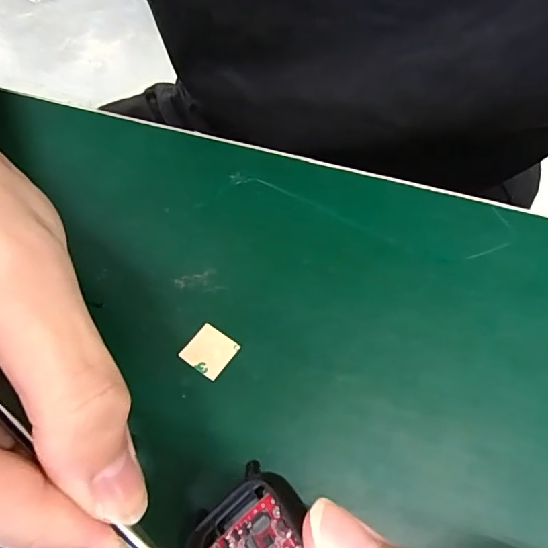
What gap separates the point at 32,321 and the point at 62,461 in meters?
0.032

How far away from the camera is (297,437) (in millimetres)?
143

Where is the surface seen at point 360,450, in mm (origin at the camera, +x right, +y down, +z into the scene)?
(26, 54, 141)

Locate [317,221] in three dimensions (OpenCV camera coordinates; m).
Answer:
(0.018, -0.021, 0.188)

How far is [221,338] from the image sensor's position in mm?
160

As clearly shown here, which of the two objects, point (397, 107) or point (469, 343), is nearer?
point (469, 343)

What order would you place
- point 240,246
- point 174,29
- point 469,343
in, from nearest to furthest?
point 469,343, point 240,246, point 174,29

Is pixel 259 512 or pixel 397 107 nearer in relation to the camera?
pixel 259 512

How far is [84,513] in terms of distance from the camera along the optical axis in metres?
0.103

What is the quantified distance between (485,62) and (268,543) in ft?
0.739

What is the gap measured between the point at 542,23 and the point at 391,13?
73mm

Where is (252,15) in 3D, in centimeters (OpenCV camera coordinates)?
(-1.3, -15.8, 28.1)

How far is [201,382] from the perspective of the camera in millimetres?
152

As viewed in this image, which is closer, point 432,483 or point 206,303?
point 432,483

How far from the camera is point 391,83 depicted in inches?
10.20

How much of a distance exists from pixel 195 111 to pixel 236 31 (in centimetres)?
14.6

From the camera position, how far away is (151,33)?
1584mm

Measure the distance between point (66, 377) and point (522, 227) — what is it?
17.2 cm

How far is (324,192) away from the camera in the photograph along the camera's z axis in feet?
0.646

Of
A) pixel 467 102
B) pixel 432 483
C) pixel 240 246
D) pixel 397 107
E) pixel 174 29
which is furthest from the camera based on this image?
pixel 174 29

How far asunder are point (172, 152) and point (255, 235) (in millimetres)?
59

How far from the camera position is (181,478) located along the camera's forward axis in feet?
0.453

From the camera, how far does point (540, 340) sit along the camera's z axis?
16.1 centimetres
